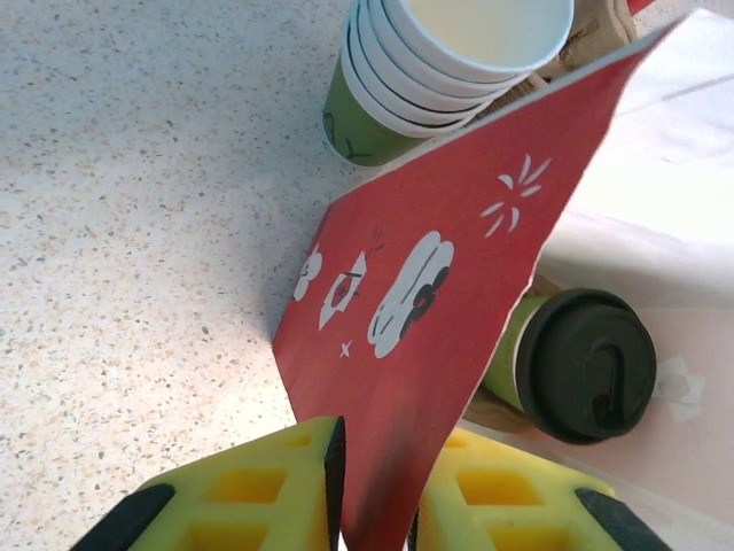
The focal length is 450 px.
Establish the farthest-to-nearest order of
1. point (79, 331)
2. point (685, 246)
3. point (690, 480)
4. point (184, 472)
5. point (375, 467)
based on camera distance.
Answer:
point (79, 331) → point (690, 480) → point (685, 246) → point (375, 467) → point (184, 472)

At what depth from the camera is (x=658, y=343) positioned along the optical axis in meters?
0.27

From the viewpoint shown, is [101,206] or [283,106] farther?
[283,106]

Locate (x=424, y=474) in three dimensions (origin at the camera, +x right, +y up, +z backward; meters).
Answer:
(0.009, -0.031, -0.068)

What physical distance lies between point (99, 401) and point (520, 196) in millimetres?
287

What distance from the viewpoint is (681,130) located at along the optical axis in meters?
0.12

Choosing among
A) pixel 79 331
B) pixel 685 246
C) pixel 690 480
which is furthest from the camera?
pixel 79 331

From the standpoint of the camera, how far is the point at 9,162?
10.56 inches

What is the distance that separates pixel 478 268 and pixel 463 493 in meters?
0.04

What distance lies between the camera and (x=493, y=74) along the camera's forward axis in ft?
0.59

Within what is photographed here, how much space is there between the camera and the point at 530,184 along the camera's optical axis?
8.1 centimetres

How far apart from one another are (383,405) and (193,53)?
306mm

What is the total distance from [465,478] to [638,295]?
0.24 m

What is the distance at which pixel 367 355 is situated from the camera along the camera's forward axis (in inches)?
4.81

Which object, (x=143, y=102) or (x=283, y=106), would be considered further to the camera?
(x=283, y=106)

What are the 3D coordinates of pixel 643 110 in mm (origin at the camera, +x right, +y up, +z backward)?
(69, 41, -111)

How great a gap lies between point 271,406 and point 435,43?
0.24m

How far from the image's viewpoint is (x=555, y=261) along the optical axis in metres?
0.25

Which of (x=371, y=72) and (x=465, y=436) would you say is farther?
(x=371, y=72)

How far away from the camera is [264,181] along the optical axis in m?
0.32

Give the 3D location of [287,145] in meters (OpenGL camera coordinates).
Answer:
(-0.058, 0.094, -0.324)

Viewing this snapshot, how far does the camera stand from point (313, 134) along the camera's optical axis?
1.088 ft

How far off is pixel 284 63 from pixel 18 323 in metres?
0.24
